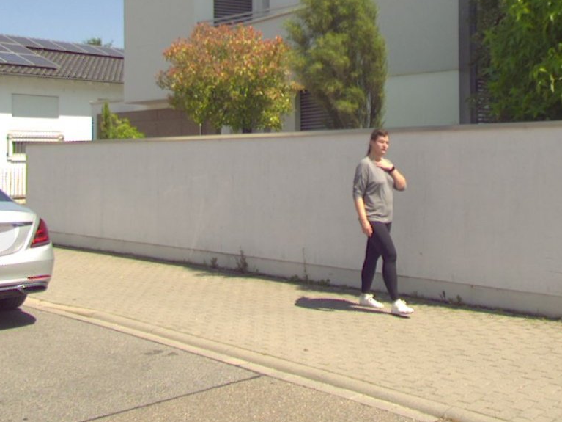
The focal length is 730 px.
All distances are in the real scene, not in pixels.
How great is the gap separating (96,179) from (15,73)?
1448cm

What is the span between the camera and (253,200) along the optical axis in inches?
369

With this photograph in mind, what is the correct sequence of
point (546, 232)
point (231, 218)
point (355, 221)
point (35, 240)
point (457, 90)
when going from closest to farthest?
point (35, 240) → point (546, 232) → point (355, 221) → point (231, 218) → point (457, 90)

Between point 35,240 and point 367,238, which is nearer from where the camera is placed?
point 35,240

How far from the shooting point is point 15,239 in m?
5.88

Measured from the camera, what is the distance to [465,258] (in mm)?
7306

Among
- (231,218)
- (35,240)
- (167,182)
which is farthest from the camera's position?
(167,182)

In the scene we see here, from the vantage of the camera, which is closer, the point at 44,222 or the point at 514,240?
the point at 44,222

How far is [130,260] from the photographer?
11.0m

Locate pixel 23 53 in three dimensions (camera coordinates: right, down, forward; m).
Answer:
(-9.83, -5.82, 27.30)

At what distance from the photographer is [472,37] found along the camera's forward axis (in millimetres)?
11967

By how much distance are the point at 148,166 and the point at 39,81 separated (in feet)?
50.5

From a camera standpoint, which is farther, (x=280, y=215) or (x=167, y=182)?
(x=167, y=182)

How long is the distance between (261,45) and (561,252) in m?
6.75

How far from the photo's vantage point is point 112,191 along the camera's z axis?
11.6 metres

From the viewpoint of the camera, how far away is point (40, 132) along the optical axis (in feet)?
83.4

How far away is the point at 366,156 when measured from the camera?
7231 mm

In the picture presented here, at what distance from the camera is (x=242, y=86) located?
11.8 m

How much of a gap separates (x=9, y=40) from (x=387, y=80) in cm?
2430

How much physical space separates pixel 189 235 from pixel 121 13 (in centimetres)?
974

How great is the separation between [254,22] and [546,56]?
11.1 meters

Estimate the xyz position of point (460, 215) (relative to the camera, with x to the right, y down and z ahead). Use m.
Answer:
(1.79, 0.04, 7.35)

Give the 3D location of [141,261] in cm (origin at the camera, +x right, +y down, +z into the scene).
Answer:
(-213, 73, 1118)
